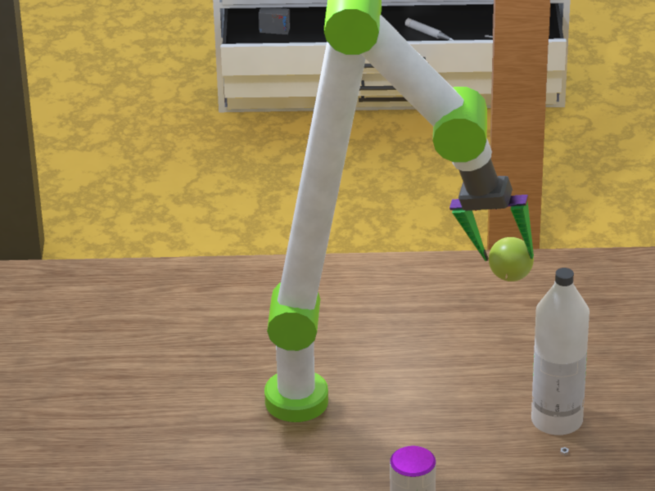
Can you measure pixel column 295, row 393 to the bottle @ column 560, row 358?
=> The distance is about 0.46 meters.
Depth to pixel column 458, row 203, please.
=> 3.95 meters.
Guess how far pixel column 584, row 20 is from the lens.
=> Pixel column 584, row 20 sits about 6.44 meters away.
In this picture, how far from the camera is the bottle @ column 560, row 358?
=> I'd say 4.05 meters.
distance from camera to pixel column 285, row 280?
=> Looks like 4.05 meters.
How far apart, point to point, are pixel column 285, row 280 and pixel column 165, row 247?
=> My estimate is 1.65 meters.
Please tell me the depth of pixel column 295, row 393 as seen from the camera.
=> I'd estimate 4.18 meters.
Pixel column 392, row 43 and pixel column 165, row 247: which is further from the camera?
=> Pixel column 165, row 247 is deeper.
